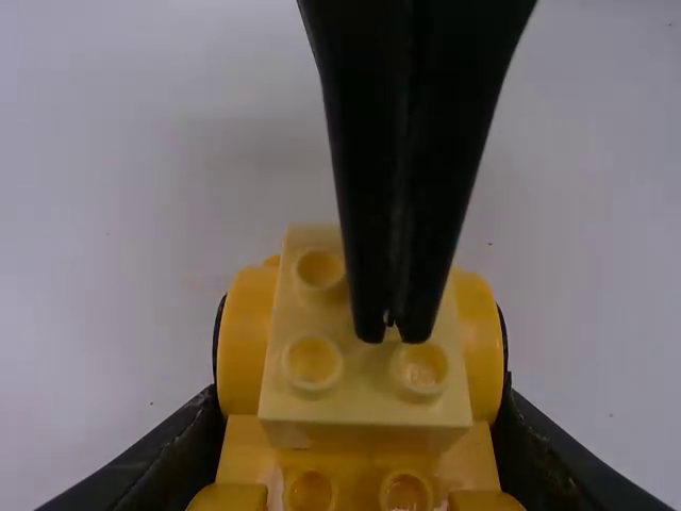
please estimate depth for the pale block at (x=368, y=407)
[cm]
About 6.3 centimetres from the camera.
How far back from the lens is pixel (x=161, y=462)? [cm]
Approximately 6.2 centimetres.
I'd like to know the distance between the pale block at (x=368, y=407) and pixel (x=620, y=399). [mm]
79 millimetres
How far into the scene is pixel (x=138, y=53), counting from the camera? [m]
0.192 metres or so.
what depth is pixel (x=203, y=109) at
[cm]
The depth is 16.9 centimetres.
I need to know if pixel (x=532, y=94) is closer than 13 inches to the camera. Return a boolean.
true
